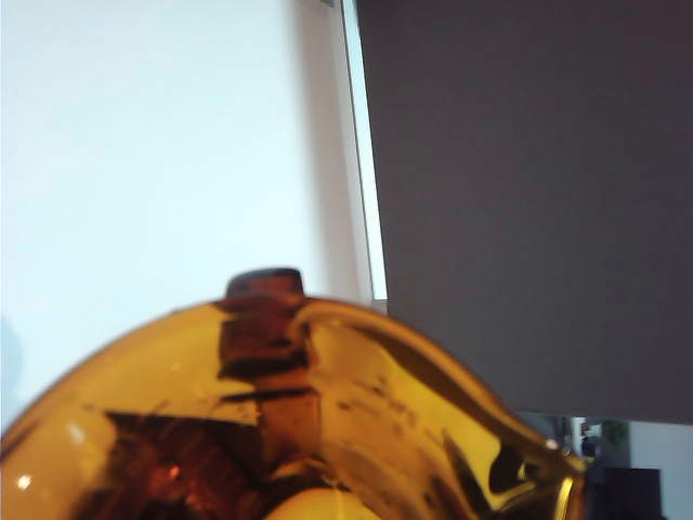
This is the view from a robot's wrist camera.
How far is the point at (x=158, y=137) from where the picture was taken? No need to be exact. 29 centimeters
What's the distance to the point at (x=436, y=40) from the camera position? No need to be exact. 47 centimeters
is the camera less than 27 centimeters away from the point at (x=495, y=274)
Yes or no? No
